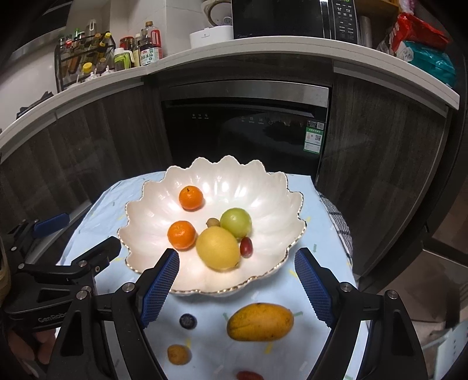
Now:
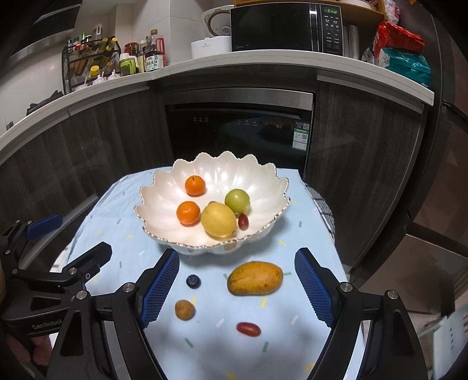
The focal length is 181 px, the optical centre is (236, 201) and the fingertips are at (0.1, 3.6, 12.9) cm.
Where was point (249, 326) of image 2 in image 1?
[251, 375]
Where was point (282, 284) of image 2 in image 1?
[291, 328]
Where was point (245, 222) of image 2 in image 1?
[249, 247]
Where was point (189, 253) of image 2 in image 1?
[181, 295]
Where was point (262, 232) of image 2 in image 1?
[271, 272]
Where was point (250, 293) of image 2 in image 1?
[253, 340]
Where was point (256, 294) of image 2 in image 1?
[261, 341]
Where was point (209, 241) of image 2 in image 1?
[205, 274]
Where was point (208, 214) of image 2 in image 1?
[203, 243]
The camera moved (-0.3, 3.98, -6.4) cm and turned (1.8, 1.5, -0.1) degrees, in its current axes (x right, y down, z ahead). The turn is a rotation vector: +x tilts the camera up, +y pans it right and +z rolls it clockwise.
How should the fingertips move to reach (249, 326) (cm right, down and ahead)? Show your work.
Same point in image 1: (251, 375)
Lens distortion: too large to triangulate
Depth by eye ~ 18.0 cm
Right of the camera ~ 1.6 cm
Down from the camera ~ 15.2 cm
From the fingertips = (right, down, depth) - fingertips = (1.6, 15.2, 18.0) - (0.1, 3.6, 12.9) = (1.5, 11.6, 5.1) cm
Would the fingertips close on that exact spot? no
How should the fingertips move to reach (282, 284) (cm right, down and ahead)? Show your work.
Same point in image 1: (291, 328)
Lens distortion: too large to triangulate
Depth by eye ~ 23.7 cm
Right of the camera ~ 6.6 cm
Down from the camera ~ 12.0 cm
From the fingertips = (right, down, depth) - fingertips = (6.6, 12.0, 23.7) - (0.1, 3.6, 12.9) = (6.5, 8.4, 10.8) cm
Would the fingertips close on that exact spot? no
